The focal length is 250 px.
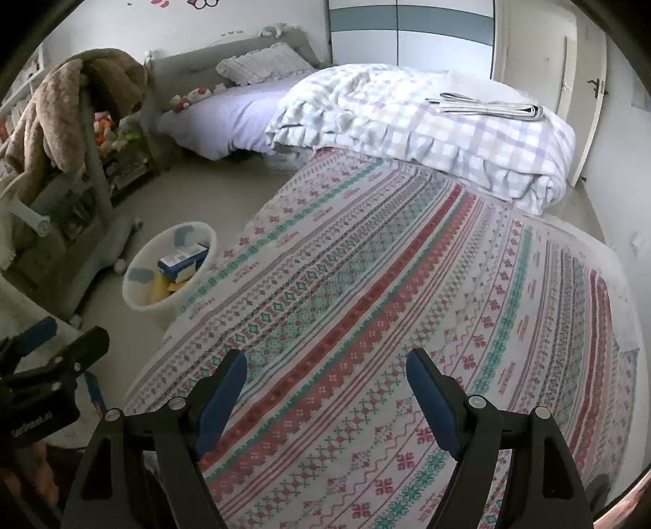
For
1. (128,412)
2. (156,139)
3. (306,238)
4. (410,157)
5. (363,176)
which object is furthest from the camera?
(156,139)

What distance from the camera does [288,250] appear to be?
1.024 feet

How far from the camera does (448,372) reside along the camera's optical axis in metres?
0.209

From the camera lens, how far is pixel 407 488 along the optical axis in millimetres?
148

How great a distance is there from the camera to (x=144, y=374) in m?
0.214

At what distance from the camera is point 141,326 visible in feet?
2.014

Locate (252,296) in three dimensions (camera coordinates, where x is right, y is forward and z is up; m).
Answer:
(-0.084, 0.274, -0.011)

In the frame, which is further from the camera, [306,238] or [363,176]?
[363,176]

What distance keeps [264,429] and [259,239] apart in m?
0.238

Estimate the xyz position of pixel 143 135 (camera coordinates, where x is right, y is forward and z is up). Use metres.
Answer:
(-1.178, 1.069, 0.969)

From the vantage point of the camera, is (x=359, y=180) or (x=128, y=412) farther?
(x=359, y=180)

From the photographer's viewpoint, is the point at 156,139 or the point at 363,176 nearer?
the point at 363,176

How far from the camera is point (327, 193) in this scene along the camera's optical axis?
15.21 inches

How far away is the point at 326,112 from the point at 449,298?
1.501 ft

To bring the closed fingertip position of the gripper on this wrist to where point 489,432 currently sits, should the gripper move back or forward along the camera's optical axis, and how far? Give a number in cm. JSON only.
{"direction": "back", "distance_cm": 7.5}

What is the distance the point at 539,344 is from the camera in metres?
0.209

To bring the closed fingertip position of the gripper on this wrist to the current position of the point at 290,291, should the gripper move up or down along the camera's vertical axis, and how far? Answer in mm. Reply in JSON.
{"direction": "up", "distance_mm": 30}

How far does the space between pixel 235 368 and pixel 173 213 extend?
114.2 cm

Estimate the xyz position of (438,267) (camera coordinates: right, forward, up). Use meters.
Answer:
(0.136, 0.286, 0.023)

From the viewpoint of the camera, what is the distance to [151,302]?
13.53 inches

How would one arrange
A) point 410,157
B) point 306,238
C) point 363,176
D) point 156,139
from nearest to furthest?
point 306,238
point 410,157
point 363,176
point 156,139

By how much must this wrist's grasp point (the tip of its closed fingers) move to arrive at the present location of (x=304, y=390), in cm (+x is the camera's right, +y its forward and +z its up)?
(-2.1, 8.0, -5.6)

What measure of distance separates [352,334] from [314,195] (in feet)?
0.802

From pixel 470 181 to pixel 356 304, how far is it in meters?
0.305

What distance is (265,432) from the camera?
186 millimetres

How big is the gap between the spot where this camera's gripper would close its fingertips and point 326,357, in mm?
103

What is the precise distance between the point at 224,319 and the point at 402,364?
188 millimetres
